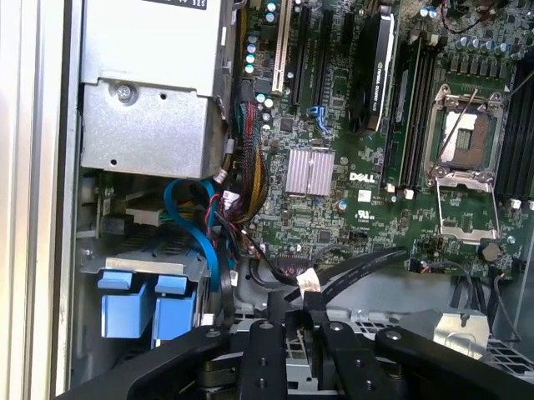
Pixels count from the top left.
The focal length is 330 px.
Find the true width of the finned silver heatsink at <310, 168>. 4.3 centimetres.
